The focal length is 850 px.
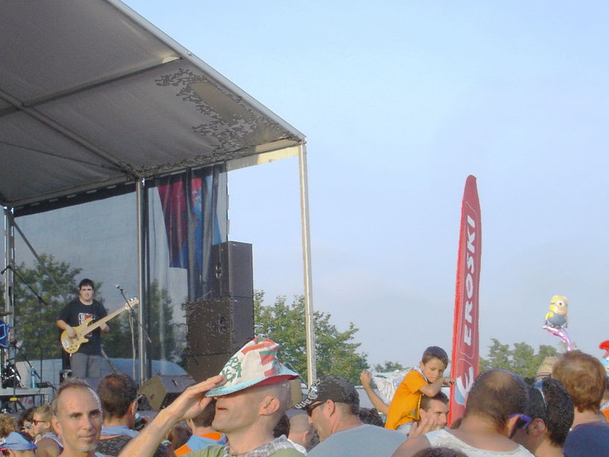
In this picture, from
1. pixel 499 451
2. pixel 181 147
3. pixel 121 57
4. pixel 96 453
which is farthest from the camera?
pixel 181 147

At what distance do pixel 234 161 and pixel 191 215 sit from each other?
1054mm

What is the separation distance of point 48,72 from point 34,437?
525 cm

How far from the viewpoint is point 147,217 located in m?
12.3

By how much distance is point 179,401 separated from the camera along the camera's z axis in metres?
2.57

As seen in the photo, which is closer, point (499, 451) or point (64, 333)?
point (499, 451)

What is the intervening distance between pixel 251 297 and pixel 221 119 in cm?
243

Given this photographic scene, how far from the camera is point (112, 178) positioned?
12487mm

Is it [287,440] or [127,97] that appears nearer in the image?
[287,440]

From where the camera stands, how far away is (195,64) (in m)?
9.62

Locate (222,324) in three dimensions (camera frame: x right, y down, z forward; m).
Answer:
(-1.09, 1.27, 11.16)

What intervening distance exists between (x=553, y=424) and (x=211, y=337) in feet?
28.3

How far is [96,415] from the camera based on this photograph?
9.48 ft

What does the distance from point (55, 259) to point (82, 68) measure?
153 inches

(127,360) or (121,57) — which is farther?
(127,360)

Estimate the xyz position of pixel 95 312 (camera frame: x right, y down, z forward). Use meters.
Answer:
(-2.97, 1.19, 11.87)

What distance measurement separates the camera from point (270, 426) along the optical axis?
98.3 inches

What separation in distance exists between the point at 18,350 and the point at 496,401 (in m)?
10.8

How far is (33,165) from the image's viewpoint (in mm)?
12136

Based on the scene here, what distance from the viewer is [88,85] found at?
1015cm

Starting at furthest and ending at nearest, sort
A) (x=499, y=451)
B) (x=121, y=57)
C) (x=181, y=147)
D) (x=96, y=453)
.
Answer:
(x=181, y=147)
(x=121, y=57)
(x=96, y=453)
(x=499, y=451)

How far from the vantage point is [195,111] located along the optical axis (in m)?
10.5

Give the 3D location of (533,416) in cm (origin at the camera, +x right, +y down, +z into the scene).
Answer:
(73, 61, 279)
